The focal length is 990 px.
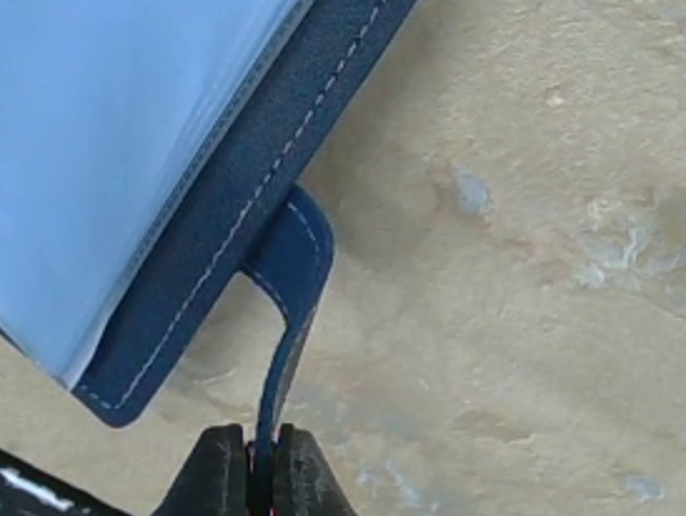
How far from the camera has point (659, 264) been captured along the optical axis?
0.172 meters

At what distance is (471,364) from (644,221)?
41 millimetres

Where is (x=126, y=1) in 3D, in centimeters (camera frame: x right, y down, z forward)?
(-3.2, -3.8, 14.6)

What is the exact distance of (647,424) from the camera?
0.613 ft

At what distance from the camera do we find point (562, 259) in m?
0.175

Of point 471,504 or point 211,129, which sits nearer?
point 211,129

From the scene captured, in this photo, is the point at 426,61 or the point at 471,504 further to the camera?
the point at 471,504

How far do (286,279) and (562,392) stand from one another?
0.060 m

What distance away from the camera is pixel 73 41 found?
0.496 feet

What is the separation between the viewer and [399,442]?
0.199 m

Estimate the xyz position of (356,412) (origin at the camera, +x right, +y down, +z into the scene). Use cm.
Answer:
(0.3, 3.1, 19.7)

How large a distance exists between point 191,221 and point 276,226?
0.014 m

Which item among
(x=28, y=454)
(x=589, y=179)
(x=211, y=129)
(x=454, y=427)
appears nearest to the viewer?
(x=211, y=129)

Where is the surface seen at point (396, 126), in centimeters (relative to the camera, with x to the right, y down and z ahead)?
(0.9, -2.2, 16.9)

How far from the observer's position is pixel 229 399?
0.202 meters

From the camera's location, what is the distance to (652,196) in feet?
0.547

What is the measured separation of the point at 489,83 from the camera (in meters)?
0.163

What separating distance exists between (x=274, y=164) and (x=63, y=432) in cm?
9.8

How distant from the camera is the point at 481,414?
0.193 metres

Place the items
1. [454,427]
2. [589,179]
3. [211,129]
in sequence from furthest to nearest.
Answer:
[454,427]
[589,179]
[211,129]

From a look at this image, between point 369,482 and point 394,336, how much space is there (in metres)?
0.036

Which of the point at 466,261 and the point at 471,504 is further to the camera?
the point at 471,504

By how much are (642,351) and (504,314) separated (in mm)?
25
